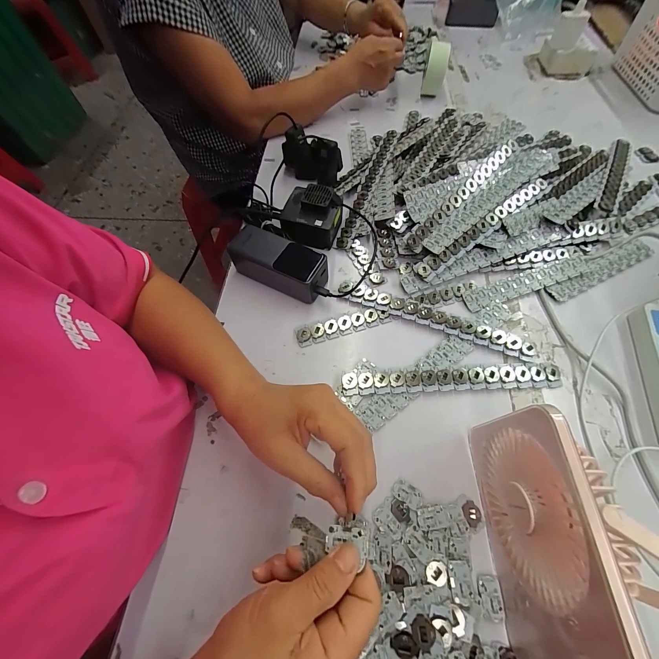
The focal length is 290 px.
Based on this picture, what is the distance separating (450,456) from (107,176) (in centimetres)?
243.0

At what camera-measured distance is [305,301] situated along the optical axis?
394 millimetres

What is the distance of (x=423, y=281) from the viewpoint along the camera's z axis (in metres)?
0.39

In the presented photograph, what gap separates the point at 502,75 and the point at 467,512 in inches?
34.62

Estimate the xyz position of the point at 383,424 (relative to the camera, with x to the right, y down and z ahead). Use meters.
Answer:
(0.059, 0.104, 0.319)

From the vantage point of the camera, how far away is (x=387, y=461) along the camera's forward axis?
30.3 cm

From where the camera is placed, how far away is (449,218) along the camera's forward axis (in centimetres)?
40.8

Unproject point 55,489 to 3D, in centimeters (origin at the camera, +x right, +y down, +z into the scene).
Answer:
(-15.1, 8.8, 16.0)

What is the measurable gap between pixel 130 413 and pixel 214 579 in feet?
0.60

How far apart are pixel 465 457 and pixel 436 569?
10.5 cm

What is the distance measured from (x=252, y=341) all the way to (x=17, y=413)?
8.84 inches

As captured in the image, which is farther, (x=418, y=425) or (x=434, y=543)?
(x=418, y=425)

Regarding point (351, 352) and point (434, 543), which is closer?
point (434, 543)

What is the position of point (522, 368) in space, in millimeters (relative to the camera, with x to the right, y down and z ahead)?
(224, 45, 338)

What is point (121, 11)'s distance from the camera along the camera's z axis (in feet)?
1.49

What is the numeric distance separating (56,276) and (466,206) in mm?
465

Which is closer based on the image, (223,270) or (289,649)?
(289,649)

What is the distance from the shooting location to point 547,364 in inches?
13.56

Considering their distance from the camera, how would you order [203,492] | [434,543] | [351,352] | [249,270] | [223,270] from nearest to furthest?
[434,543], [203,492], [351,352], [249,270], [223,270]

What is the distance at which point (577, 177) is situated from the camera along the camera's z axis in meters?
0.46

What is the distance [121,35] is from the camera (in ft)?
1.62

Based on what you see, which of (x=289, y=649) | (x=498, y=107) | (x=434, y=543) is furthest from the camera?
(x=498, y=107)

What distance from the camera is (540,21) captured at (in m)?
0.71
